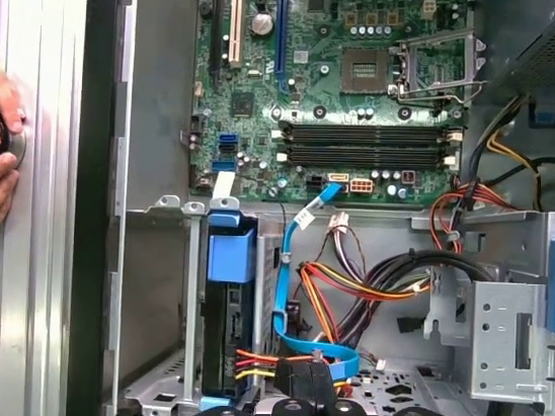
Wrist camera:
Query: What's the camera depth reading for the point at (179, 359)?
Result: Roughly 307 mm
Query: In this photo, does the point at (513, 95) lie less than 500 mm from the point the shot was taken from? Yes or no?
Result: Yes
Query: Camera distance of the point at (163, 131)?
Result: Roughly 333 mm
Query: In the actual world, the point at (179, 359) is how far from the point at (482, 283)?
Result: Roughly 224 mm
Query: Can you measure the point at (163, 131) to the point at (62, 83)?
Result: Roughly 174 mm
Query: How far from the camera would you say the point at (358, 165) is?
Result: Roughly 353 mm
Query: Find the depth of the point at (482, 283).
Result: Roughly 201 mm
